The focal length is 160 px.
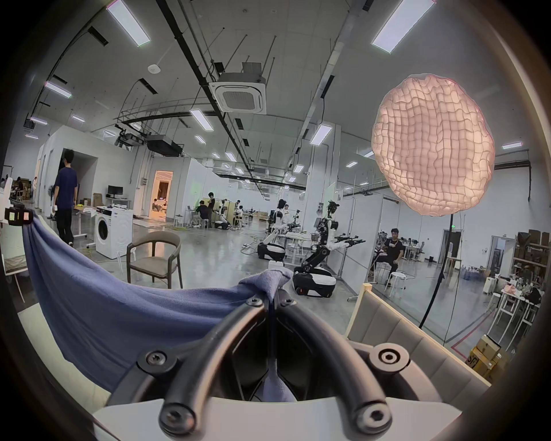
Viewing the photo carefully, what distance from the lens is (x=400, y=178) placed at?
2.738 feet

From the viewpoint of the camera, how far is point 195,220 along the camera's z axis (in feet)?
21.302

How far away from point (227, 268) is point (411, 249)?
894.1 cm

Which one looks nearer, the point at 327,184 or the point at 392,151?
the point at 392,151

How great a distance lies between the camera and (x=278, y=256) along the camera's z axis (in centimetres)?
381.4

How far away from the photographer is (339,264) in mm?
3318

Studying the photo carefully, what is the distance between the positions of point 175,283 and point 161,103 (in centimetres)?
706.1

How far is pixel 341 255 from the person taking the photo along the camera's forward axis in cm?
335.9

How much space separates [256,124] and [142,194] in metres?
6.213

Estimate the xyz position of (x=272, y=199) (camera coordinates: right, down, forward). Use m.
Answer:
(-0.150, -1.025, 7.907)

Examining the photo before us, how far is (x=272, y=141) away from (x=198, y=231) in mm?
5256

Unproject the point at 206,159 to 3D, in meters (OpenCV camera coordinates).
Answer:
(-3.600, -3.188, 7.643)

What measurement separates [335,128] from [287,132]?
82.04 inches

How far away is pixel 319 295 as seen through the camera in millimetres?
2339

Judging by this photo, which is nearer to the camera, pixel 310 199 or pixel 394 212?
pixel 310 199

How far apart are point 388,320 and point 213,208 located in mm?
7055

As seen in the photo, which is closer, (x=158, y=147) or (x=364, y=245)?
(x=364, y=245)

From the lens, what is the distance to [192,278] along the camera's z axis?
231.7 centimetres

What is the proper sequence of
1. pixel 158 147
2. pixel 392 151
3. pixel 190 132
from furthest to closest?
pixel 190 132 > pixel 158 147 > pixel 392 151

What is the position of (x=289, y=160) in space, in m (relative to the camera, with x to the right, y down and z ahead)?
(0.646, -2.963, 7.572)

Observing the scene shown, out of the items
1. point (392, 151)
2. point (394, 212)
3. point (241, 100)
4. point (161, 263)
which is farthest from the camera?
point (394, 212)

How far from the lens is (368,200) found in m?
2.595

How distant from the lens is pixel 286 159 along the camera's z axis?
319.61 inches
